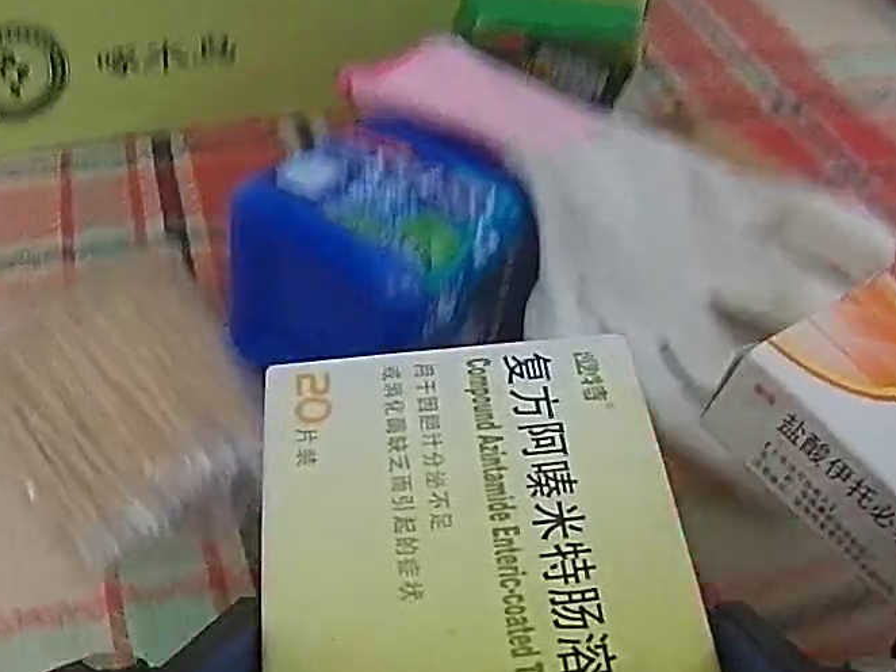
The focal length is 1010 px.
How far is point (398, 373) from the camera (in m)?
0.173
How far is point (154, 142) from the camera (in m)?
0.320
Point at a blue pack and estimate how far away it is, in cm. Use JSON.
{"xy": [385, 256], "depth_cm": 20.8}
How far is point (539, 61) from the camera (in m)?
0.309
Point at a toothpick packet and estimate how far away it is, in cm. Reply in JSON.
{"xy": [114, 405], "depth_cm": 23.4}
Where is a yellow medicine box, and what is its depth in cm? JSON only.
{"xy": [493, 622], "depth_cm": 14.2}
